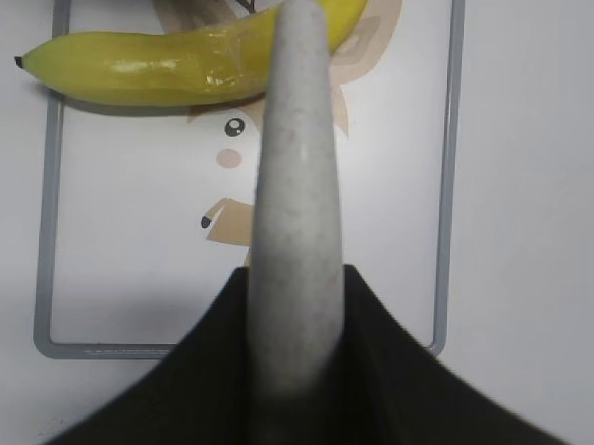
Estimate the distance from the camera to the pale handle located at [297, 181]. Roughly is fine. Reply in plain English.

I'd estimate 0.09 metres.

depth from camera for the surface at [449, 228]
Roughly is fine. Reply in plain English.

About 0.28 metres.

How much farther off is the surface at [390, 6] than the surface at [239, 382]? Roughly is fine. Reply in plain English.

It's 0.19 metres deeper.

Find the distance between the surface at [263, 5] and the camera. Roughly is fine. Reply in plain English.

About 0.26 metres.

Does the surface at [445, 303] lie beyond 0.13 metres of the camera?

Yes

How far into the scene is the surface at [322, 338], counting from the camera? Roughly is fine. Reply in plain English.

It's 0.09 metres away.

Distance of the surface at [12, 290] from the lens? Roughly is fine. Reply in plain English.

Roughly 0.26 metres from the viewpoint.

